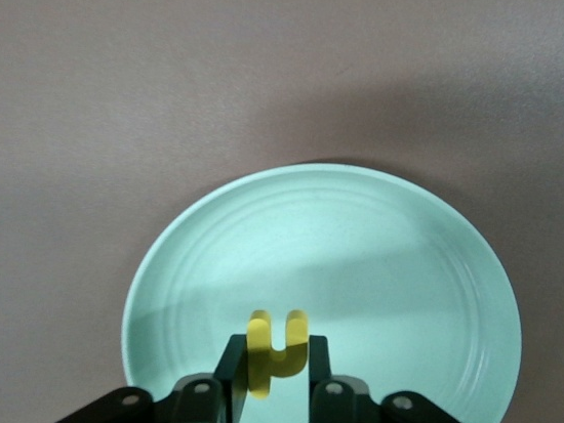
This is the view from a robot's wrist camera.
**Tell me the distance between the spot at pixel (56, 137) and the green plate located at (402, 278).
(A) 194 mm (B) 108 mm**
(A) 194 mm

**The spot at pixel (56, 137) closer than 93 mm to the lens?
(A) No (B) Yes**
(A) No

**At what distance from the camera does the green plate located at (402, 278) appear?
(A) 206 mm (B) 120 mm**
(A) 206 mm

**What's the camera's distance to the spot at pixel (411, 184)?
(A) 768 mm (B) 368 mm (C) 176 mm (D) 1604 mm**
(C) 176 mm

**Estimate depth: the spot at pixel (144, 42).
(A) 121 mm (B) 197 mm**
(B) 197 mm

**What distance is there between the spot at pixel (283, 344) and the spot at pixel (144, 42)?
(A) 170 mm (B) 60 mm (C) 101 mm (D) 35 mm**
(A) 170 mm

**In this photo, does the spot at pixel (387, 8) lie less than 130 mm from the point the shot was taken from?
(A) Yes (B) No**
(B) No

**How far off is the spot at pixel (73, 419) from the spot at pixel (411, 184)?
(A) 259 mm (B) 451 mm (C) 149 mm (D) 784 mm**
(C) 149 mm

